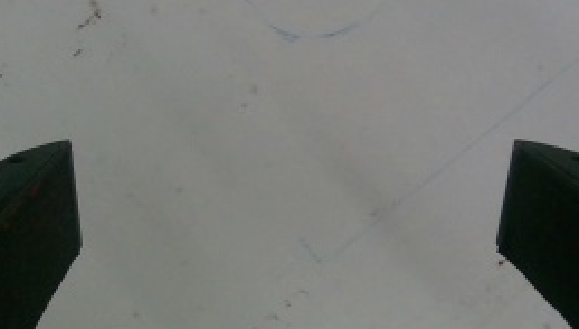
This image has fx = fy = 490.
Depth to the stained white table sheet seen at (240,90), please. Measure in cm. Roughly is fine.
Close to 22 centimetres.
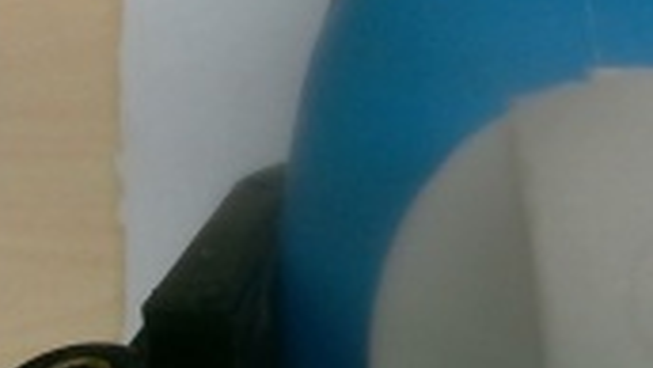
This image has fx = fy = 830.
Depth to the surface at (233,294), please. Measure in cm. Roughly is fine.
Close to 8 centimetres.
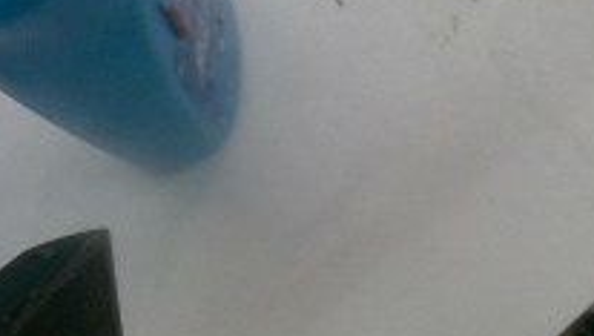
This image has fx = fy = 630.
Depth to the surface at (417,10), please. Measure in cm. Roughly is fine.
Close to 25 centimetres.
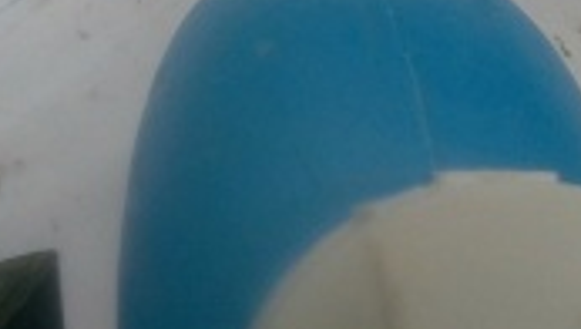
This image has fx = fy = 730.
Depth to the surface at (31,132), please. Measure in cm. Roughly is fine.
Close to 22 centimetres.
